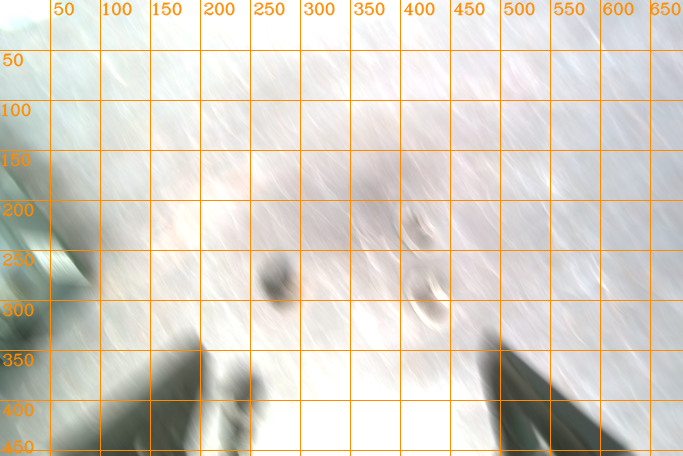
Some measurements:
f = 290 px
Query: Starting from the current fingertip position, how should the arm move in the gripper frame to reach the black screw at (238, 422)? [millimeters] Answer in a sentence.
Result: The arm brings its fingertips to the black screw at (238, 422) by translating the gripper 69 mm to the left, 121 mm down and 45 mm forward.
